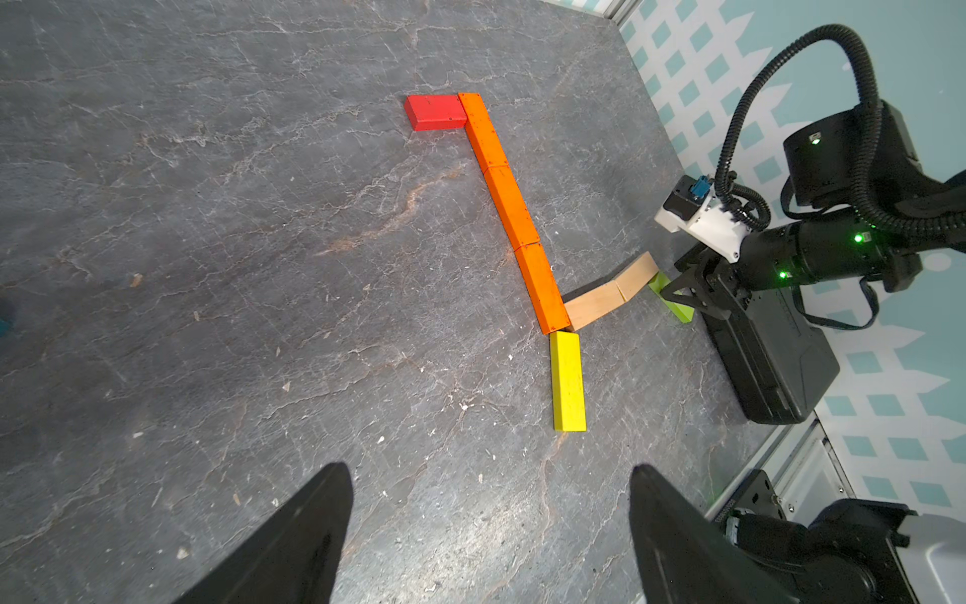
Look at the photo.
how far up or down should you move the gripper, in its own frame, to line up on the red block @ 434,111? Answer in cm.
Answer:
up: 8.7 cm
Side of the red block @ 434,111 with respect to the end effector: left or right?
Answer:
left
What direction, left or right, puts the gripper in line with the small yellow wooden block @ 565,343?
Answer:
right
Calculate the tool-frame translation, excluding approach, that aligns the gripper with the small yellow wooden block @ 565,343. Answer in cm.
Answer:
right: 8.0 cm and down: 10.9 cm
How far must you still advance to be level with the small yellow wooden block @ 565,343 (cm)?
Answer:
22.2 cm
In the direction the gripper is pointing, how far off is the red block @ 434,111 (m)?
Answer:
0.332 m
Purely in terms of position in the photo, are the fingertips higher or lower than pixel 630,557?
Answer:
higher
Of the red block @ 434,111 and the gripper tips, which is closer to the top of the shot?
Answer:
the red block @ 434,111
